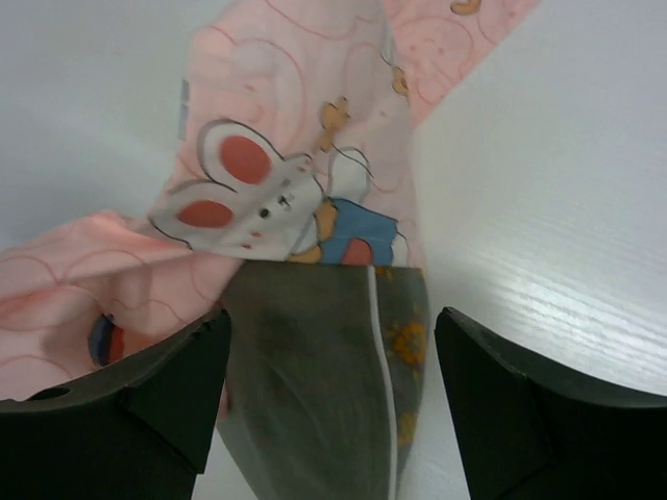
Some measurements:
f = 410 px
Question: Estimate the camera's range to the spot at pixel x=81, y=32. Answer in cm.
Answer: 39.9 centimetres

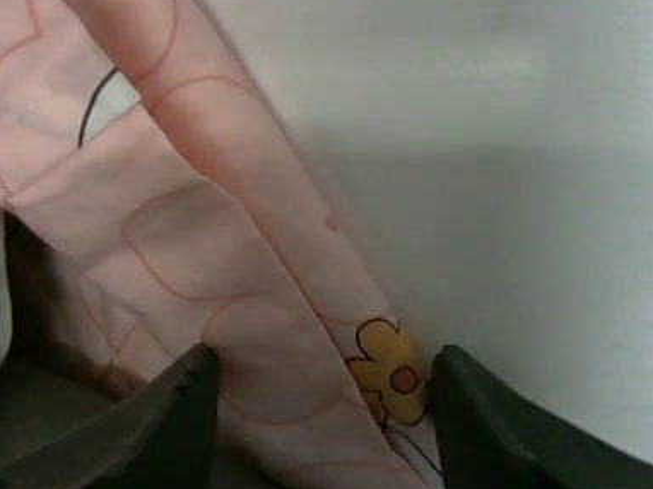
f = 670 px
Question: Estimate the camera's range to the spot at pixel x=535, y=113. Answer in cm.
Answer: 12.5 centimetres

